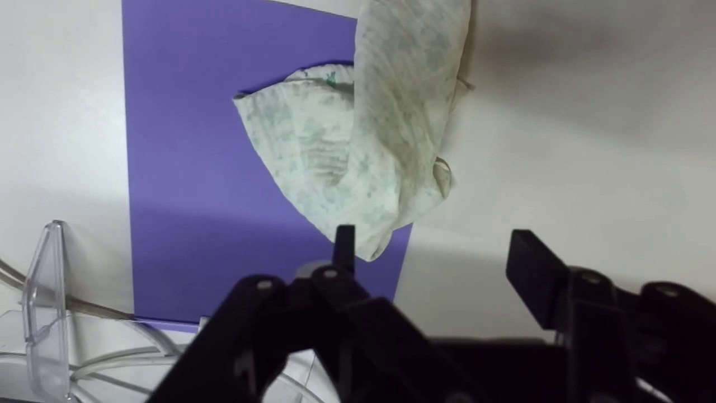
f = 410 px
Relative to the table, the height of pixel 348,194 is 0.046 meters.
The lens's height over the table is 0.355 meters.
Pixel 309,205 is 0.025 meters above the table.
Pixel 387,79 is 0.038 meters above the table.
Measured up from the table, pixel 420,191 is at 0.030 meters.
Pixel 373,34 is 0.029 meters above the table.
